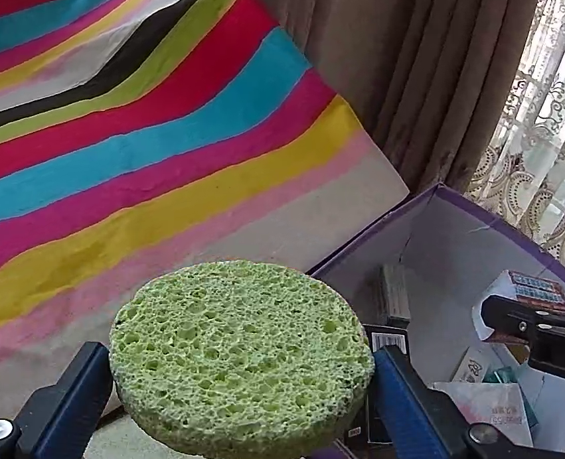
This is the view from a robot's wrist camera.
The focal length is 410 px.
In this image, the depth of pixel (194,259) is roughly 26 centimetres.
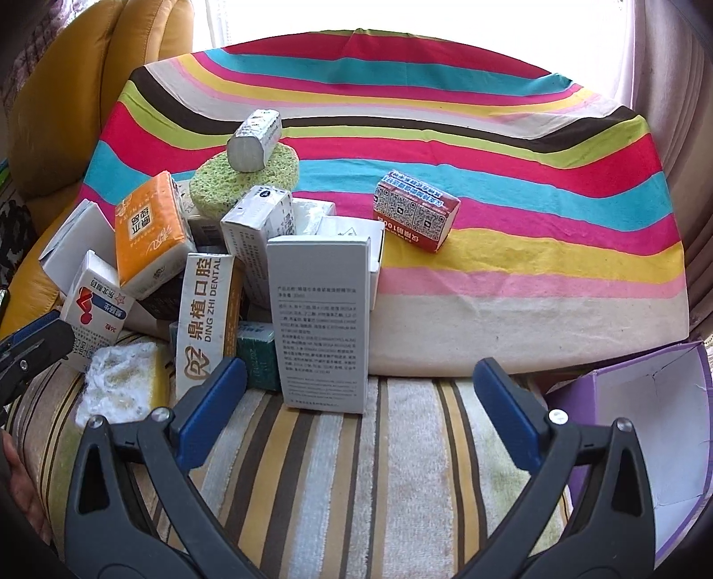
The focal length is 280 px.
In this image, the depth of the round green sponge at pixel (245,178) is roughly 15 centimetres.
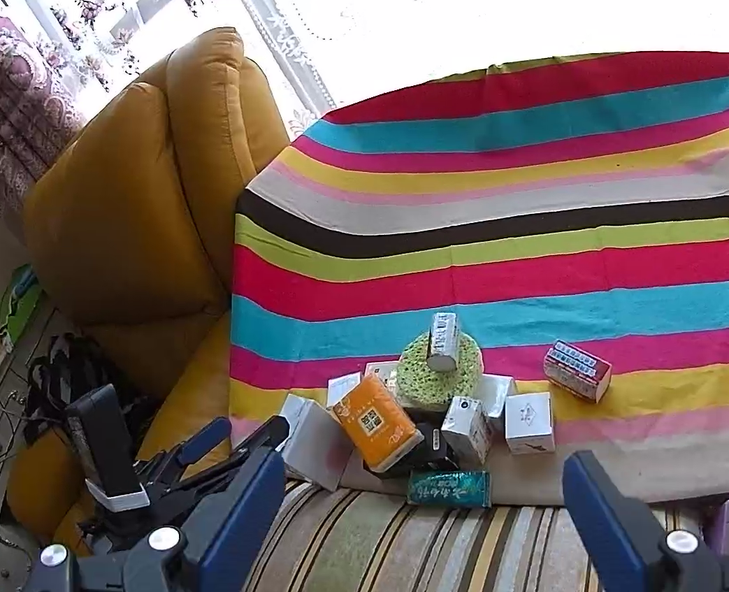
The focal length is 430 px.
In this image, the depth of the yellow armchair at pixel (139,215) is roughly 60 centimetres.
